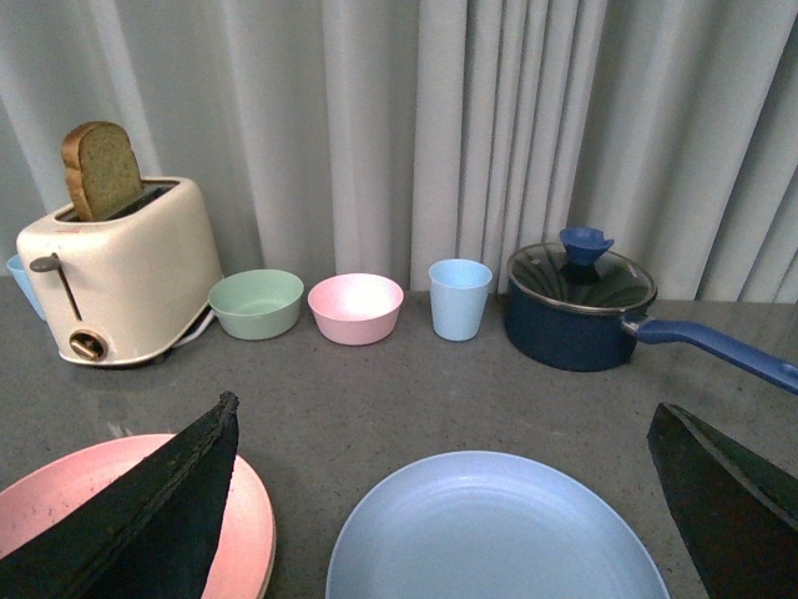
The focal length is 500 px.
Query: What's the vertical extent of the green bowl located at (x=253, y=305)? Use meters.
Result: ~0.042 metres
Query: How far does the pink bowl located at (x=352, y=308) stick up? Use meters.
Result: ~0.042 metres
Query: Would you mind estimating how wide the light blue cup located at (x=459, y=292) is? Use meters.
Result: ~0.064 metres
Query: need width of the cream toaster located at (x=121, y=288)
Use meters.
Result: ~0.206 metres
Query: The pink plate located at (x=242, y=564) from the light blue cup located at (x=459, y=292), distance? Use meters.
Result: ~0.341 metres
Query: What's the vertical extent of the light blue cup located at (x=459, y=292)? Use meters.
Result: ~0.076 metres
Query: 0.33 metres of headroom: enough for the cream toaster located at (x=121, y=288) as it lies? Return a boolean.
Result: true
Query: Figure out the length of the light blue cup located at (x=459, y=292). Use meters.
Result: ~0.104 metres
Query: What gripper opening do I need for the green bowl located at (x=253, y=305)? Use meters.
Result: ~0.111 metres
